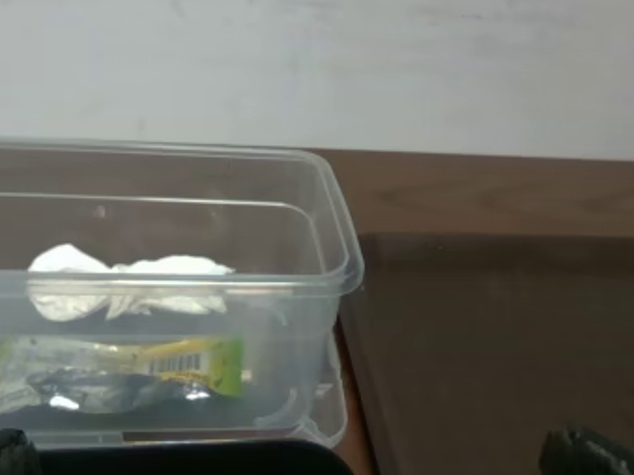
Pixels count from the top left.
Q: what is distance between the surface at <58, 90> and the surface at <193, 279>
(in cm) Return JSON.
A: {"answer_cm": 40.0}
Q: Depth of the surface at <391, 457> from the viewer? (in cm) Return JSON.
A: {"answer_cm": 29.2}
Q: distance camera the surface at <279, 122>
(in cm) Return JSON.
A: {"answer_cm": 60.3}
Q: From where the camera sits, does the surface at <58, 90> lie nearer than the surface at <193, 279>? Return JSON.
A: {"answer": false}
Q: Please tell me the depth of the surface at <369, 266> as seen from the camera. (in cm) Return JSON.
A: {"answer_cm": 43.0}
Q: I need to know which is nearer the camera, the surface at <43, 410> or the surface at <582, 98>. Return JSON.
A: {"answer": "surface at <43, 410>"}
